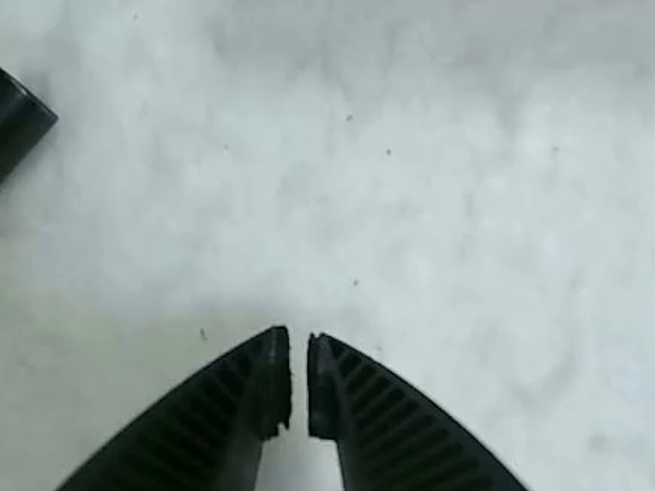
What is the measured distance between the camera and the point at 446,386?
0.439 feet

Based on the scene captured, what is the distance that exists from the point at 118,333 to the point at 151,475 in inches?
1.99

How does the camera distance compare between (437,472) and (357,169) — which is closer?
(437,472)

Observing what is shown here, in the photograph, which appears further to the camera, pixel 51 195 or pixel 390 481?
pixel 51 195

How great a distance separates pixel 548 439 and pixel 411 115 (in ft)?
0.231

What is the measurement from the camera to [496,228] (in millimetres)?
137

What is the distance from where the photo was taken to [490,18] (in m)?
0.142

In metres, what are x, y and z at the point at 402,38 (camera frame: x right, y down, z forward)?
(0.016, -0.043, 0.143)

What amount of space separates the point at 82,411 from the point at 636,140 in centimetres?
12.4

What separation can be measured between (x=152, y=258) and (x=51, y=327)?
25 millimetres

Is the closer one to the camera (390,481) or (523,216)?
(390,481)

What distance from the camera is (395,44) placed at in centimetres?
14.3

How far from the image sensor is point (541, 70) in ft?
0.460

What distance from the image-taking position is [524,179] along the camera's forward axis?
0.138 metres

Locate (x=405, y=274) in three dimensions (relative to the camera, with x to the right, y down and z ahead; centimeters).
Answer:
(1.6, 0.6, 13.7)

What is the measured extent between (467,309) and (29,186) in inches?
3.68

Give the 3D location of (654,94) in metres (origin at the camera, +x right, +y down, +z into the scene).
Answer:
(0.066, -0.031, 0.138)

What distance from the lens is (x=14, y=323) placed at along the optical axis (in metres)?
0.139

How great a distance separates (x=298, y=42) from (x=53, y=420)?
9.2 cm

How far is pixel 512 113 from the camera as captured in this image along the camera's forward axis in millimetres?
140

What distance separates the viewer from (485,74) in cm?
14.1
